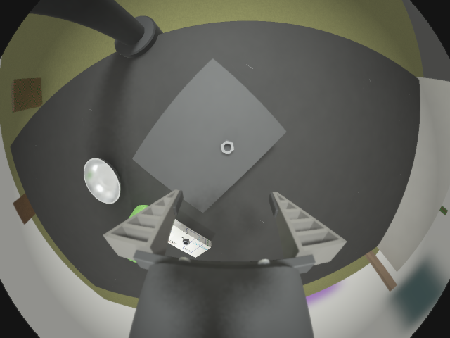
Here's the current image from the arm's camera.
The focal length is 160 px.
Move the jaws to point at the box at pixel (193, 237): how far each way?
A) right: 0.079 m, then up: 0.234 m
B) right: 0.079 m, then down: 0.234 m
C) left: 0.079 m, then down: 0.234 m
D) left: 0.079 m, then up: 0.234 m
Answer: C
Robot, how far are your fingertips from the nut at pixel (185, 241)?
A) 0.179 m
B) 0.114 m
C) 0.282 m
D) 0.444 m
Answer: C
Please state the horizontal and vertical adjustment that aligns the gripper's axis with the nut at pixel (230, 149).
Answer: right: 0.004 m, then up: 0.001 m
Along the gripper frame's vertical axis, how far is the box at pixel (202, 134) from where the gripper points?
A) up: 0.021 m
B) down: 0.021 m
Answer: A
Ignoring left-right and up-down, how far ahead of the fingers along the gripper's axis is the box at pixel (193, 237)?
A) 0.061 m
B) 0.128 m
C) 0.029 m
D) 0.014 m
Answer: B
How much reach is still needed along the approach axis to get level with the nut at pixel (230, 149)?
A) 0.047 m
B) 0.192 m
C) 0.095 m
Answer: C
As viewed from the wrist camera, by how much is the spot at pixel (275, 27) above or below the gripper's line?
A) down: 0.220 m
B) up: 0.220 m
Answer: B
